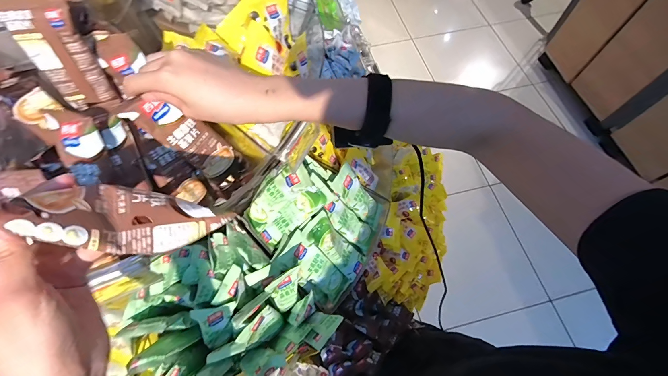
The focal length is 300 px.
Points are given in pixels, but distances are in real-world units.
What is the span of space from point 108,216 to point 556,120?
2590 mm

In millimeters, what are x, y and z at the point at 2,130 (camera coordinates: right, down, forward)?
(-357, -62, 320)

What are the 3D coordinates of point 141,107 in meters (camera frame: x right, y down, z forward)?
(-0.190, -0.080, 0.294)

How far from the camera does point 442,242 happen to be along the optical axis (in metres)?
0.788

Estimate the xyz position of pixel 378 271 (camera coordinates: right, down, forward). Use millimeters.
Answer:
(104, 194, 692)

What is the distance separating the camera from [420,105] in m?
0.284

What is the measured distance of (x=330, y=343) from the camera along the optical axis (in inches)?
26.70

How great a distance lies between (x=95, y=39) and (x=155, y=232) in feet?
0.851

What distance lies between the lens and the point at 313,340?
0.435m

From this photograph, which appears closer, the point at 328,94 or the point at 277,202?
the point at 328,94

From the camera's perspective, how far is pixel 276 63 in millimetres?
415

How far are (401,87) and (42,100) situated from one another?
0.358 meters

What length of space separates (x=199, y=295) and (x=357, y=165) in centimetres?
37.1

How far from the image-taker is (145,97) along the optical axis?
29.4 cm

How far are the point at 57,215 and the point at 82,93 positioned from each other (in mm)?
224

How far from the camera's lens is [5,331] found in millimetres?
169

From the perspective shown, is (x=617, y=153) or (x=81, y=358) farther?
(x=617, y=153)

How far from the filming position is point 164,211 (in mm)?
208

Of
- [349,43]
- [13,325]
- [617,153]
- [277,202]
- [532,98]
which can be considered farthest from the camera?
[532,98]

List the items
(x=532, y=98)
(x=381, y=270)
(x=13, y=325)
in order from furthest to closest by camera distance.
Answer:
1. (x=532, y=98)
2. (x=381, y=270)
3. (x=13, y=325)

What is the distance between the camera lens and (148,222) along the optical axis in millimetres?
201

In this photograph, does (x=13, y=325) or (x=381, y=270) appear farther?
(x=381, y=270)

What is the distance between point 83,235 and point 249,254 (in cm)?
32.2
